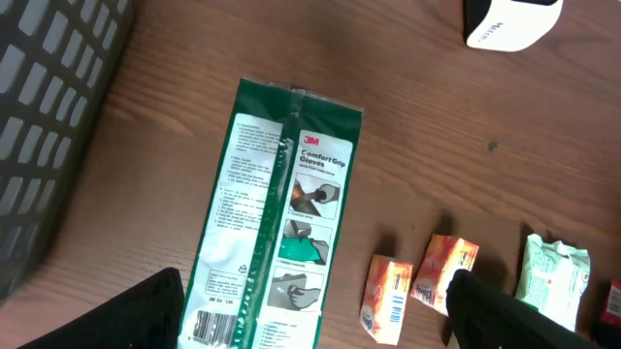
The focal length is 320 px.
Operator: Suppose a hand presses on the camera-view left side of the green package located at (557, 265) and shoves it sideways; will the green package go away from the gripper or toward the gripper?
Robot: away from the gripper
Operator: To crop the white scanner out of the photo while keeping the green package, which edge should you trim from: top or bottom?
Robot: top
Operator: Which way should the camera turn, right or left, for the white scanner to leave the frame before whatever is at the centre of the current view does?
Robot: left
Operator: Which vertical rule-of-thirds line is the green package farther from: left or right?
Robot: left
